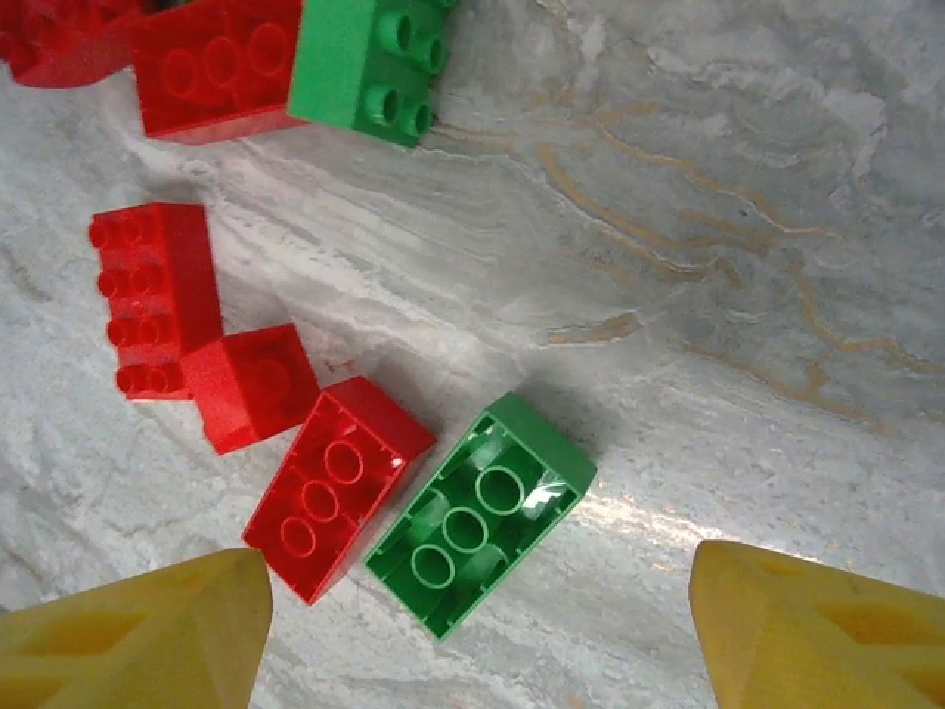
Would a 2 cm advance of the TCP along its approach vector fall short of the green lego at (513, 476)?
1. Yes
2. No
1
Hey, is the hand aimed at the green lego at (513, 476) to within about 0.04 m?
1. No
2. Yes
2
